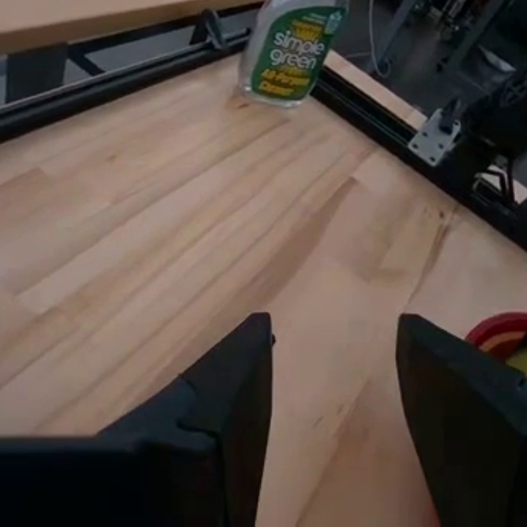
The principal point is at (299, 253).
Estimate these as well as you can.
### Estimate the camera-relative 3D coordinates of the green label. Units: centimetres. Axes: x right, y down, z forward.
(0.6, -27.8, 61.8)

